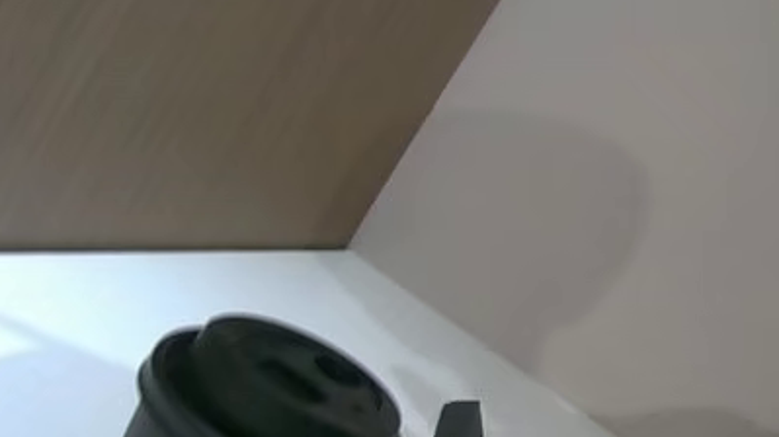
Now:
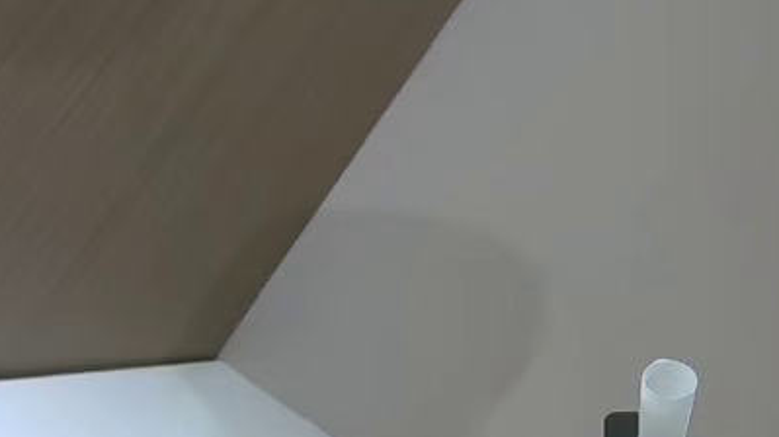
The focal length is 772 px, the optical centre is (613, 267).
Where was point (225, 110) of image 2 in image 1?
[353, 3]
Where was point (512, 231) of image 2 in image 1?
[618, 125]
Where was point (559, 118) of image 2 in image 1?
[663, 10]
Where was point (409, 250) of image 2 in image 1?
[519, 145]
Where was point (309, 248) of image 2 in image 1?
[426, 145]
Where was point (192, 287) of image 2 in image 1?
[325, 178]
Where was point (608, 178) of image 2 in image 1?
[712, 70]
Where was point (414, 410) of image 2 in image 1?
[526, 298]
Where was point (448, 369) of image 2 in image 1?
[557, 259]
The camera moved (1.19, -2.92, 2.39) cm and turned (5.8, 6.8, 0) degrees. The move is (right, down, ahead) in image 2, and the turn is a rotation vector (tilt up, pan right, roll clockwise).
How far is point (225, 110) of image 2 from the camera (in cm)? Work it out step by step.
In image 1: (353, 3)
Lens distortion: small
With the camera's turn undone = (353, 3) rotated by (-5.8, -6.8, 0) degrees = (256, 77)
Parallax in y = 77 - 110 = -33 px
Pixels from centre = 77 - 267 = -190 px
Depth = (focal length · move down - pixels from centre · move ahead) / parallax = (772 · (-2.92) - (-190) · 2.39) / (-33) = (-2254.24 - (-454.1)) / (-33) = -1800.14 / (-33) = 54.5 cm
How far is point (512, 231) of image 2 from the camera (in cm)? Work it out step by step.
In image 1: (618, 125)
Lens distortion: small
With the camera's turn undone = (618, 125) rotated by (-5.8, -6.8, 0) degrees = (526, 204)
Parallax in y = 204 - 231 = -27 px
Pixels from centre = 204 - 267 = -63 px
Depth = (focal length · move down - pixels from centre · move ahead) / parallax = (772 · (-2.92) - (-63) · 2.39) / (-27) = (-2254.24 - (-150.57)) / (-27) = -2103.67 / (-27) = 77.9 cm
